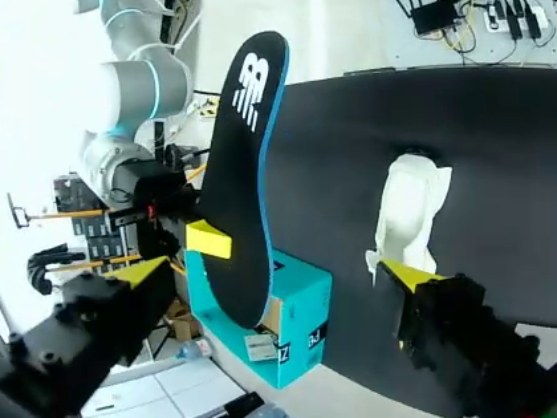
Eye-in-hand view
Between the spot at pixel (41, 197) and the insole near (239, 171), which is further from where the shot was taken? The spot at pixel (41, 197) lies farther out.
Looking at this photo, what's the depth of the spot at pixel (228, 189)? Its depth is about 8.7 inches.
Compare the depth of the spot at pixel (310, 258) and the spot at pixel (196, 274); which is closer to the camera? Going with the spot at pixel (310, 258).
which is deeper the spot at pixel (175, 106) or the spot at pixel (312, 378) My answer is the spot at pixel (312, 378).
